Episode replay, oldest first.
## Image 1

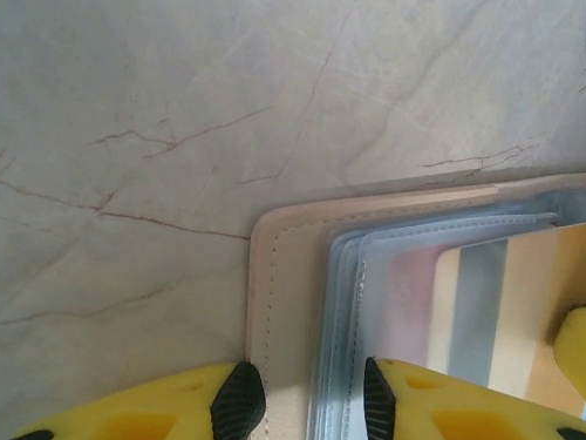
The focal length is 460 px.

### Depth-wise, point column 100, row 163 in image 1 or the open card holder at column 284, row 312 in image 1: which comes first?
point column 100, row 163 in image 1

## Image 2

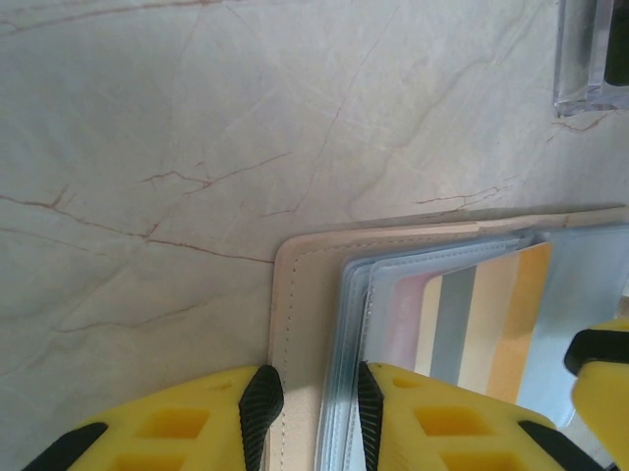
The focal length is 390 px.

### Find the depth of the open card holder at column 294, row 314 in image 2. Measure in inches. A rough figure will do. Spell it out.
three inches

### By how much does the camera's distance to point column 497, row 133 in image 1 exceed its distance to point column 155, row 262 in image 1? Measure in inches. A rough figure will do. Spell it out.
one inch

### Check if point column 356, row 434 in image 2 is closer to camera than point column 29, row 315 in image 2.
no

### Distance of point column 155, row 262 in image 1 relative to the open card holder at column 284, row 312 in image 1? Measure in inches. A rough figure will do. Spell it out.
one inch

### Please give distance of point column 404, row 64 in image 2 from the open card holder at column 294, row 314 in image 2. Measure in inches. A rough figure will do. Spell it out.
two inches

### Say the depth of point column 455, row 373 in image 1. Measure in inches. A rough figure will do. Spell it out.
four inches

